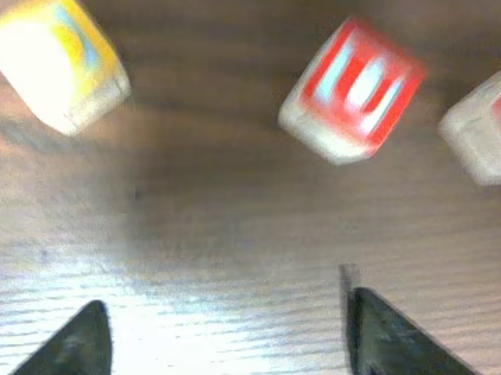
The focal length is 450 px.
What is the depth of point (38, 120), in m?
0.158
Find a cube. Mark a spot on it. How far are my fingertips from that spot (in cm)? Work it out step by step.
Where the fingertips would meet: at (218, 338), depth ≈ 9.5 cm
Cube: at (346, 102), depth ≈ 13.5 cm
Forward = object depth − fingertip depth = 13.5 − 9.5 = 4.0 cm
Right of the fingertips ≈ 3.8 cm
Down from the fingertips ≈ -5.6 cm
Total distance = √(forward² + right² + down²) = √(4.0² + 3.8² + (-5.6)²) = 7.9 cm
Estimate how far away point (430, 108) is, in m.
0.171
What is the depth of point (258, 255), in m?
0.161
